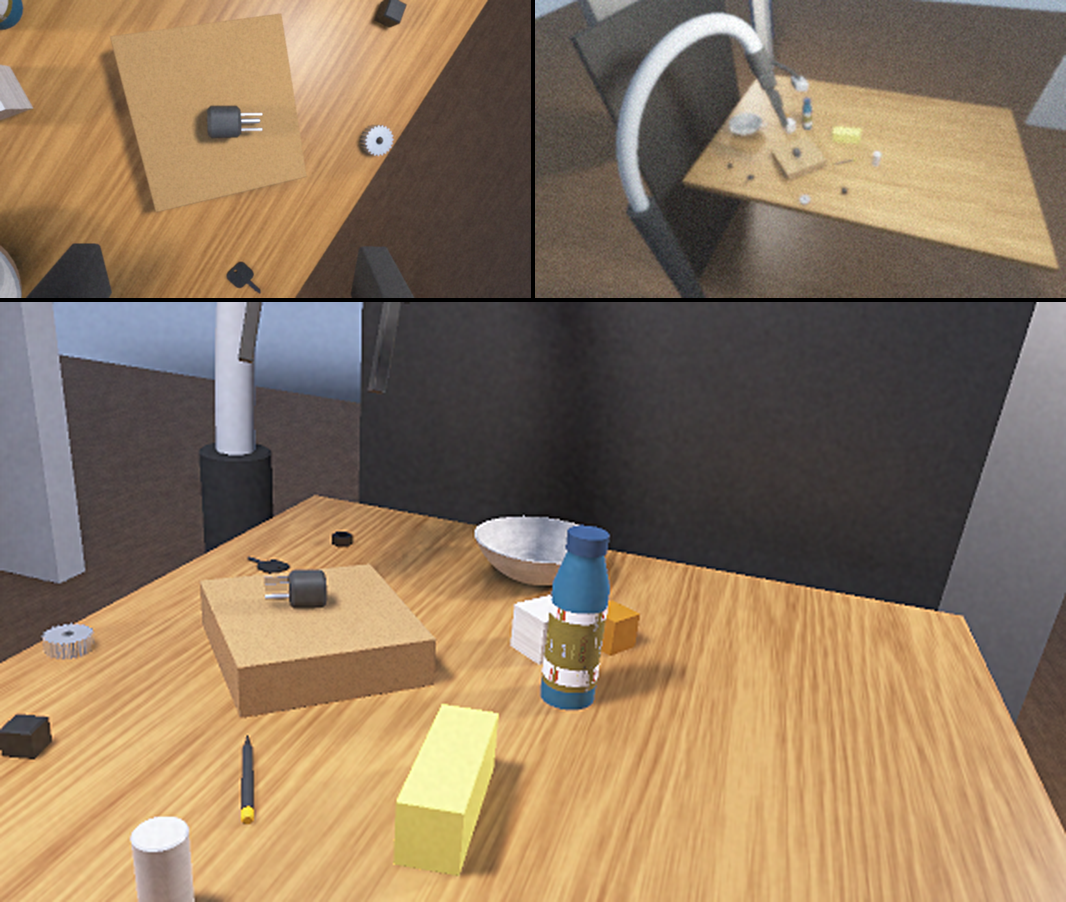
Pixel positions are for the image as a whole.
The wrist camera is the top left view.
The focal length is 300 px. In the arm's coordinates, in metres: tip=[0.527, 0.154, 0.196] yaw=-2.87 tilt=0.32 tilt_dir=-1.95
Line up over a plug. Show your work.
Plug: at (227, 121)
Going straight down, the gripper lands at: (214, 168)
Error right in the picture ≈ 0.010 m
Error up in the picture ≈ 0.044 m
Picture right, in the arm's axes = (cos(yaw), sin(yaw)) = (cos(-2.87), sin(-2.87)) = (-0.963, -0.268)
Picture up, in the arm's axes = (-sin(yaw), cos(yaw)) = (0.268, -0.963)
Move = error right × picture right + error up × picture up = 0.010 × (-0.963, -0.268) + 0.044 × (0.268, -0.963) = (0.002, -0.045) m
Target = tip + move = (0.527, 0.154) + (0.002, -0.045) = (0.529, 0.109) m
Length of the move = √(0.002² + (-0.045)²) = 0.045 m
Lined up before moving (within 0.02 m)? 0.045 ≥ 0.02, so no
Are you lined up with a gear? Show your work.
Gear: at (380, 143)
Going straight down, the gripper lands at: (214, 168)
Error right in the picture ≈ 0.186 m
Error up in the picture ≈ 0.017 m
Picture right, in the arm's axes = (cos(yaw), sin(yaw)) = (cos(-2.87), sin(-2.87)) = (-0.963, -0.268)
Picture up, in the arm's axes = (-sin(yaw), cos(yaw)) = (0.268, -0.963)
Move = error right × picture right + error up × picture up = 0.186 × (-0.963, -0.268) + 0.017 × (0.268, -0.963) = (-0.175, -0.066) m
Target = tip + move = (0.527, 0.154) + (-0.175, -0.066) = (0.352, 0.088) m
Length of the move = √((-0.175)² + (-0.066)²) = 0.187 m
Lined up (within 0.02 m)? 0.187 ≥ 0.02, so no
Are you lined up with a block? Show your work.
Block: at (390, 13)
Going straight down, the gripper lands at: (214, 168)
Error right in the picture ≈ 0.179 m
Error up in the picture ≈ 0.152 m
Picture right, in the arm's axes = (cos(yaw), sin(yaw)) = (cos(-2.87), sin(-2.87)) = (-0.963, -0.268)
Picture up, in the arm's axes = (-sin(yaw), cos(yaw)) = (0.268, -0.963)
Move = error right × picture right + error up × picture up = 0.179 × (-0.963, -0.268) + 0.152 × (0.268, -0.963) = (-0.132, -0.194) m
Target = tip + move = (0.527, 0.154) + (-0.132, -0.194) = (0.395, -0.040) m
Length of the move = √((-0.132)² + (-0.194)²) = 0.235 m
Lined up (within 0.02 m)? 0.235 ≥ 0.02, so no
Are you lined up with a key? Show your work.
Key: at (242, 277)
Going straight down, the gripper lands at: (214, 168)
Error right in the picture ≈ 0.030 m
Error up in the picture ≈ -0.133 m
Picture right, in the arm's axes = (cos(yaw), sin(yaw)) = (cos(-2.87), sin(-2.87)) = (-0.963, -0.268)
Picture up, in the arm's axes = (-sin(yaw), cos(yaw)) = (0.268, -0.963)
Move = error right × picture right + error up × picture up = 0.030 × (-0.963, -0.268) + (-0.133) × (0.268, -0.963) = (-0.065, 0.120) m
Target = tip + move = (0.527, 0.154) + (-0.065, 0.120) = (0.462, 0.274) m
Length of the move = √((-0.065)² + 0.120²) = 0.136 m
Lined up (within 0.02 m)? 0.136 ≥ 0.02, so no
